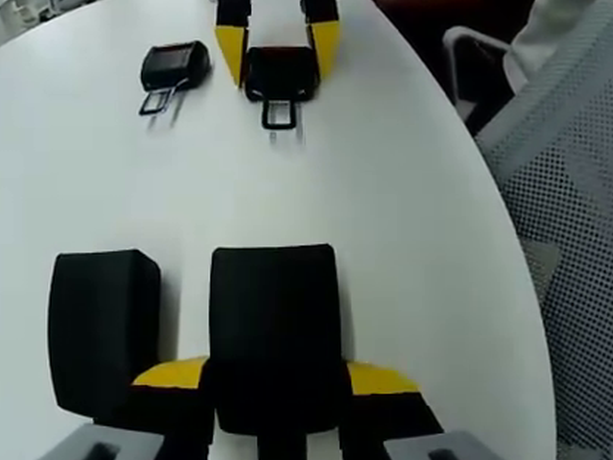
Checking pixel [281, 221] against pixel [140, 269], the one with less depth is pixel [140, 269].
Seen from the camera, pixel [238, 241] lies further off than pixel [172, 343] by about 2.8 centimetres.
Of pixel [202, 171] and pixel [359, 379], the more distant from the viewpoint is pixel [202, 171].
